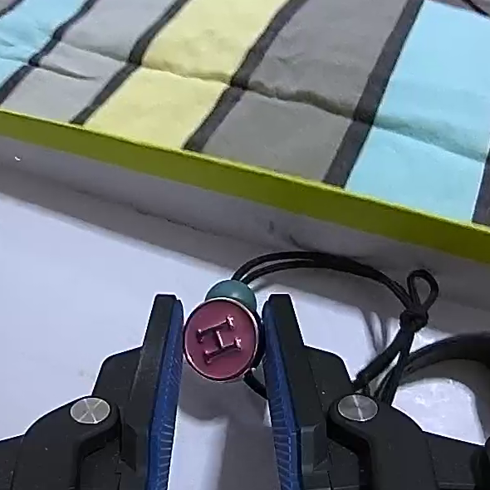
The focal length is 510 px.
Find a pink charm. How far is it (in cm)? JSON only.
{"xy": [218, 329], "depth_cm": 11.9}
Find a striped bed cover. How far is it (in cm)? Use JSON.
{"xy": [435, 108], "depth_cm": 17.6}
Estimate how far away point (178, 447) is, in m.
0.120
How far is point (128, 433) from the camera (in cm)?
7.5
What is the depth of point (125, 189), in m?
0.160
